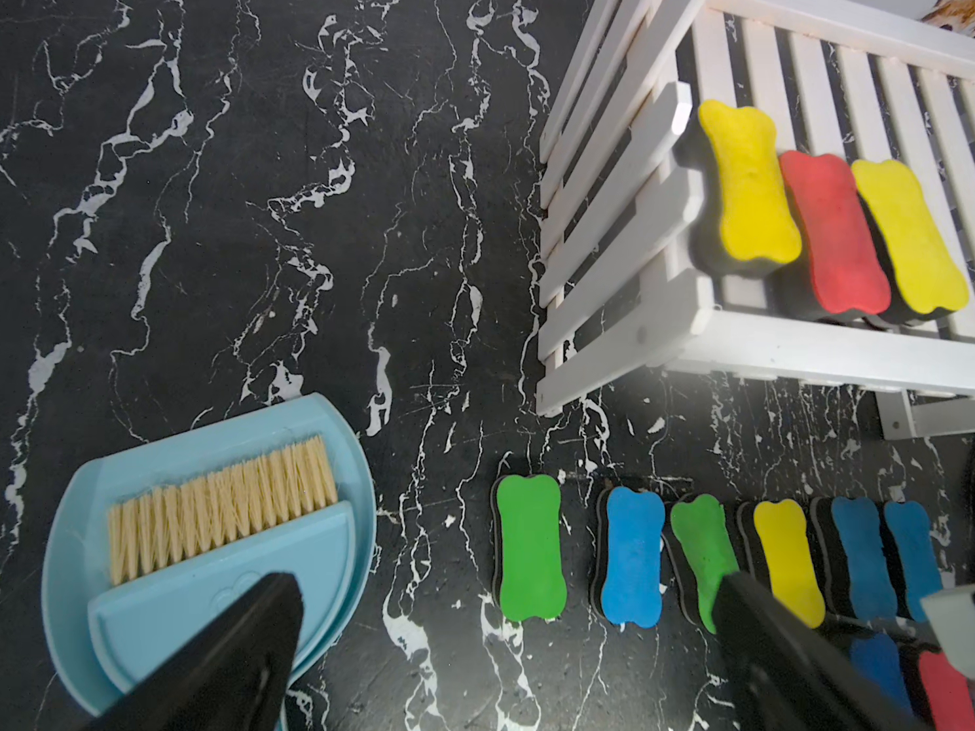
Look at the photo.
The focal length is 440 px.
fingertip advance needed to reach the blue dustpan located at (x=71, y=542): 88 mm
the blue dustpan located at (x=71, y=542) sideways correction: 212 mm left
